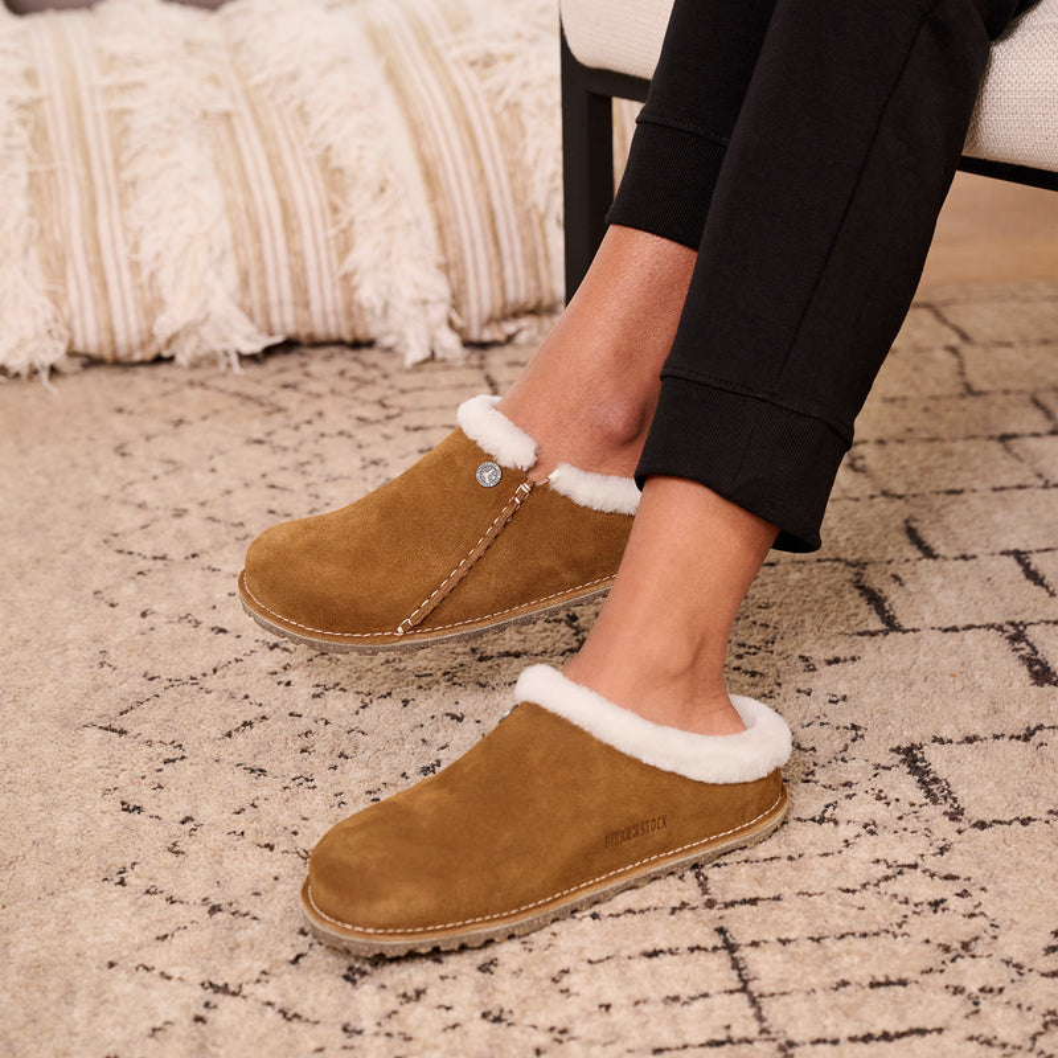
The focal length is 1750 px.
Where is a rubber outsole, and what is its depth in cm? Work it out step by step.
Pixel: (410, 636)
Edge pixels: (267, 631), (609, 589)
Span in pixels = √((609 - 267)² + (631 - 589)²) = 345 px
Physical span ≈ 19.1 cm
Depth = focal length · physical span / span in pixels = 1750 · 19.1 / 345 = 96.9 cm
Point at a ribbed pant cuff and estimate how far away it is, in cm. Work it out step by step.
Pixel: (747, 455)
Edge pixels: (657, 410), (829, 495)
Span in pixels = √((829 - 657)² + (495 - 410)²) = 192 px
Physical span ≈ 9.0 cm
Depth = focal length · physical span / span in pixels = 1750 · 9.0 / 192 = 82.0 cm
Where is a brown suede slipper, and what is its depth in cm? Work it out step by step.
Pixel: (544, 824)
Edge pixels: (302, 899), (790, 741)
Span in pixels = √((790 - 302)² + (899 - 741)²) = 513 px
Physical span ≈ 25.1 cm
Depth = focal length · physical span / span in pixels = 1750 · 25.1 / 513 = 85.6 cm
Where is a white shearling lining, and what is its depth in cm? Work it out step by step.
Pixel: (660, 737)
Edge pixels: (515, 692), (784, 763)
Span in pixels = √((784 - 515)² + (763 - 692)²) = 278 px
Physical span ≈ 13.9 cm
Depth = focal length · physical span / span in pixels = 1750 · 13.9 / 278 = 87.5 cm
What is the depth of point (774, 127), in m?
0.822
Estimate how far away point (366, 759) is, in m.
0.971
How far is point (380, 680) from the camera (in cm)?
105.2
